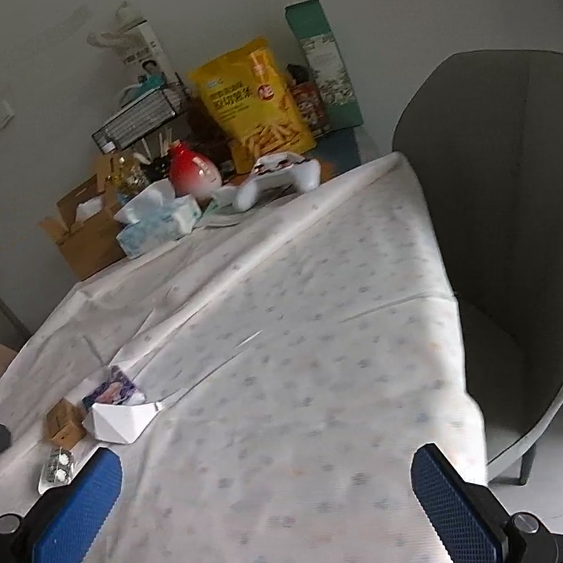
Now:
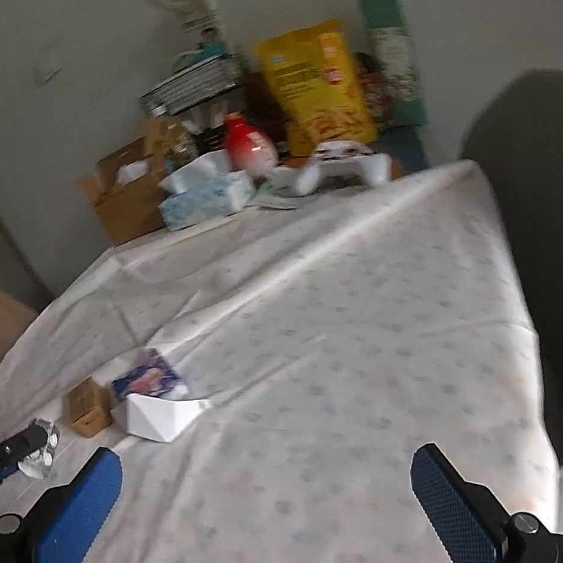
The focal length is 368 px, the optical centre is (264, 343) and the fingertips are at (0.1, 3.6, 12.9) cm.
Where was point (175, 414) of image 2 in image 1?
[133, 418]
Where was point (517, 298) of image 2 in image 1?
[436, 272]
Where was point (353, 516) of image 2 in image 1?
[281, 483]
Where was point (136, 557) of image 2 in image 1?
[109, 543]
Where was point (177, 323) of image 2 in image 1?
[134, 341]
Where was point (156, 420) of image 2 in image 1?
[117, 425]
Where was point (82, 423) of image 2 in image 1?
[59, 438]
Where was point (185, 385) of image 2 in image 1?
[142, 392]
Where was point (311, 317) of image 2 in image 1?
[246, 320]
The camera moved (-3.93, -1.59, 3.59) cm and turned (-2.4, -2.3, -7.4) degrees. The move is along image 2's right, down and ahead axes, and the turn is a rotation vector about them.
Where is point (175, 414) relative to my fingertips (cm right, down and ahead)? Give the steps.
Match in image 1: (133, 418)
Lens distortion: too large to triangulate
Estimated depth ≈ 26.2 cm
Right of the camera ≈ -6.6 cm
Down from the camera ≈ 5.3 cm
From the fingertips = (right, down, depth) − fingertips = (-6.6, 5.3, 26.2) − (0.1, 3.6, 12.9) = (-6.7, 1.7, 13.3) cm
Between the fingers? no
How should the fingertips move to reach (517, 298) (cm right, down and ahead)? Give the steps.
Match in image 1: (436, 272)
Lens distortion: too large to triangulate
Estimated depth ≈ 25.6 cm
Right of the camera ≈ 21.3 cm
Down from the camera ≈ -3.8 cm
From the fingertips = (right, down, depth) − fingertips = (21.3, -3.8, 25.6) − (0.1, 3.6, 12.9) = (21.2, -7.4, 12.7) cm
Between the fingers? no
